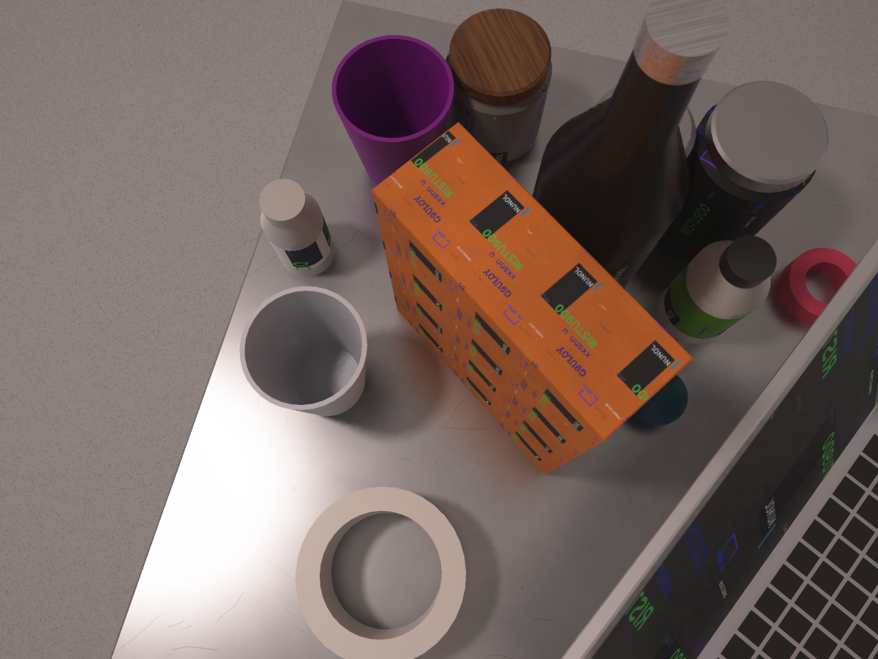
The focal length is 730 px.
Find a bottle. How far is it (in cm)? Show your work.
Position in the image: (718, 288)
Endpoints: (691, 260), (746, 315)
Apparent span = √((746 - 691)² + (315 - 260)²) = 78 px
True span ≈ 4.9 cm
Distance from the camera = focal length × true span / apparent span = 730 × 4.9 / 78 = 45.9 cm
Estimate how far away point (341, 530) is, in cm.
47.3
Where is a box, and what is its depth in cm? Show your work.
Position in the image: (516, 302)
Endpoints: (393, 172), (624, 422)
Apparent span = √((624 - 393)² + (422 - 172)²) = 340 px
True span ≈ 16.1 cm
Distance from the camera = focal length × true span / apparent span = 730 × 16.1 / 340 = 34.6 cm
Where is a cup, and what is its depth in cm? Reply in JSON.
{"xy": [392, 100], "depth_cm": 54.9}
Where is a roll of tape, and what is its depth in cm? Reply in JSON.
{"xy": [796, 280], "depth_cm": 53.1}
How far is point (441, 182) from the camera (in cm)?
35.4
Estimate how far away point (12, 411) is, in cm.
132.4
